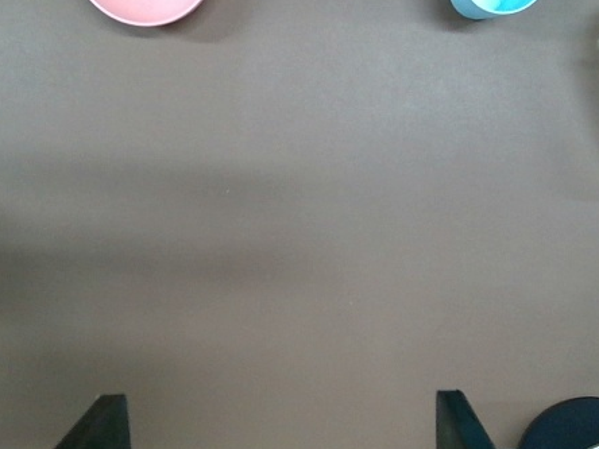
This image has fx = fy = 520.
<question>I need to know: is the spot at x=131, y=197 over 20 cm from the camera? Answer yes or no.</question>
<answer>yes</answer>
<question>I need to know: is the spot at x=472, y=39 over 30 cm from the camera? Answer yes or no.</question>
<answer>yes</answer>
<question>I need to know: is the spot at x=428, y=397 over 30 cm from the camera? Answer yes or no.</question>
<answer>yes</answer>
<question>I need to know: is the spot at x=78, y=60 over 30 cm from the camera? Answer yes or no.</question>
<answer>yes</answer>
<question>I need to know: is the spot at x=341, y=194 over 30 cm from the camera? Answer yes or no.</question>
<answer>yes</answer>
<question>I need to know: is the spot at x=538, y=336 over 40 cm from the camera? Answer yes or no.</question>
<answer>yes</answer>
